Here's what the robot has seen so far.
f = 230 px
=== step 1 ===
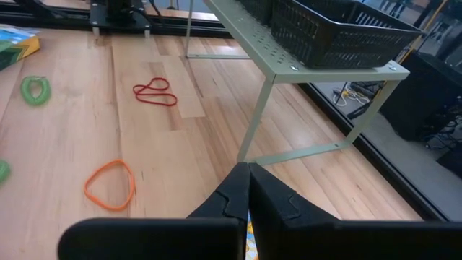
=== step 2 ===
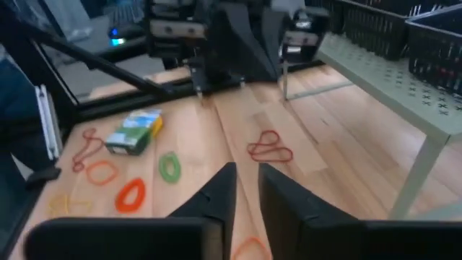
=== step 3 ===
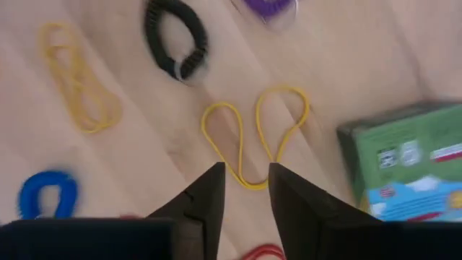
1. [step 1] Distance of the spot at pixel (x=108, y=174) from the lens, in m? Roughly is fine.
It's about 0.28 metres away.
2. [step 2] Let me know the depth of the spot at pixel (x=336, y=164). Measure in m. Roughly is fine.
0.36 metres, roughly.
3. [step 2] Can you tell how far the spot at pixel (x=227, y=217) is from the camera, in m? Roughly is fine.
0.07 metres, roughly.
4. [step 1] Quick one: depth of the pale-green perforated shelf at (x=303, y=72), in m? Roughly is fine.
About 0.25 metres from the camera.
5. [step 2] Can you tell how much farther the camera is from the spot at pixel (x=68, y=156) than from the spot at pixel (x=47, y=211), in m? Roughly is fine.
Roughly 0.10 metres.
